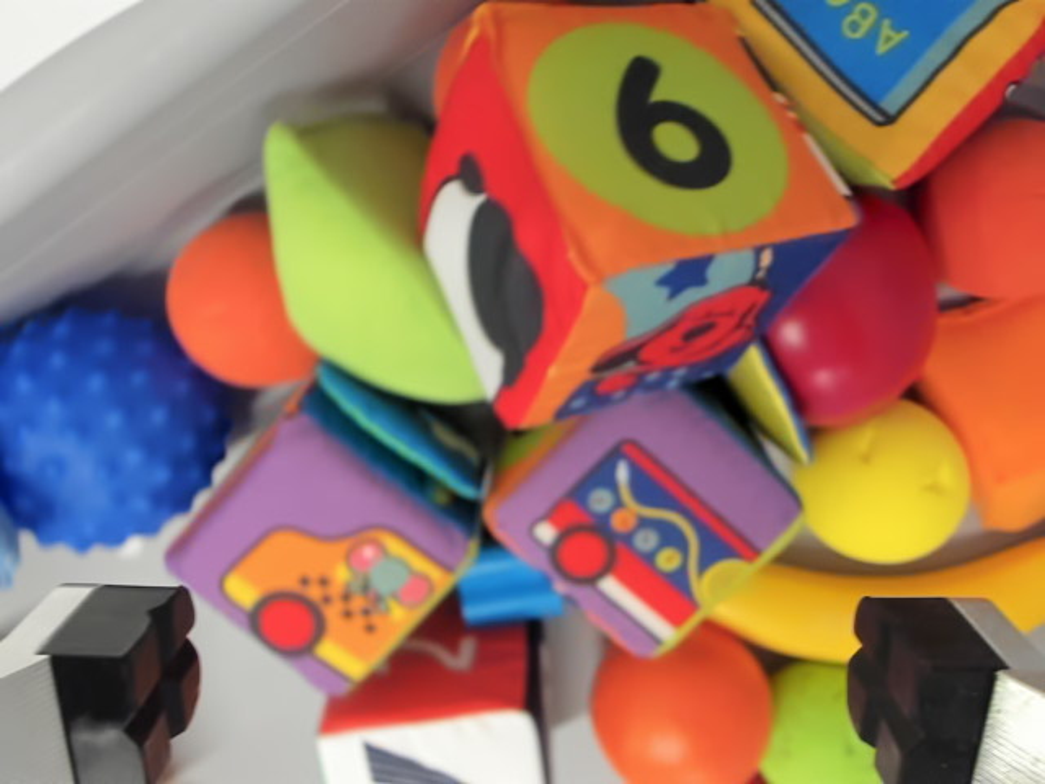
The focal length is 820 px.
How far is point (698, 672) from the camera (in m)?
0.322
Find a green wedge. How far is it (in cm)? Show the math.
Pixel: (351, 253)
Edges: (334, 118), (393, 393)
Span in pixels = sqrt((393 - 334)^2 + (393 - 118)^2) = 281 px
Physical span ≈ 8.7 cm
Depth = focal length * physical span / span in pixels = 820 * 8.7 / 281 = 25.4 cm
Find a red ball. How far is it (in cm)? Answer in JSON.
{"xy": [858, 319], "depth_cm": 26.1}
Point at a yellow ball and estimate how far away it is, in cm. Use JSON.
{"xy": [882, 482], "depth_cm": 29.5}
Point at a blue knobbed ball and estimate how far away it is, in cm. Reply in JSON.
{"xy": [98, 428], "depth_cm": 26.3}
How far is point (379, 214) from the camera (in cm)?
24.5
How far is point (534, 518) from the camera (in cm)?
27.3
